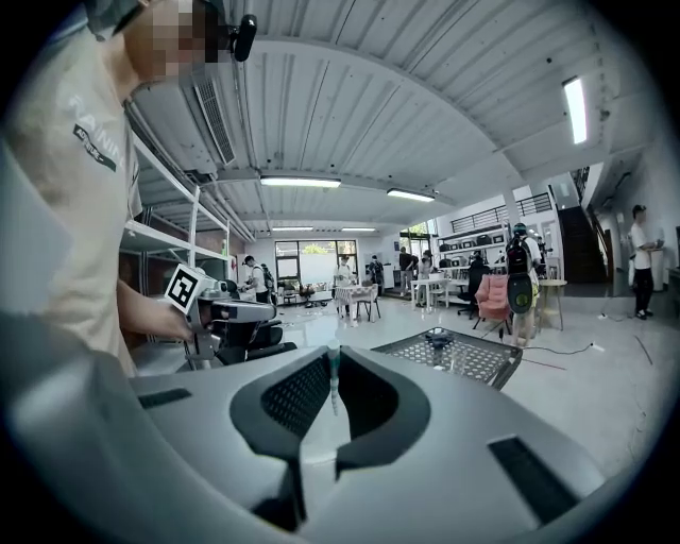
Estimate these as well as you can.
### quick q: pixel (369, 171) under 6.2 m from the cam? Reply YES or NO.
YES

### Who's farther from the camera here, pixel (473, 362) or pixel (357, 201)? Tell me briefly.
Pixel (357, 201), by depth.

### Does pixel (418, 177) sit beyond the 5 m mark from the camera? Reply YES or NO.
NO

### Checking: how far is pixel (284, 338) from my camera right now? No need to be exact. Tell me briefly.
About 2.9 m.

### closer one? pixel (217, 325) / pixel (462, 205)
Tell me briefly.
Pixel (217, 325) is the nearer one.

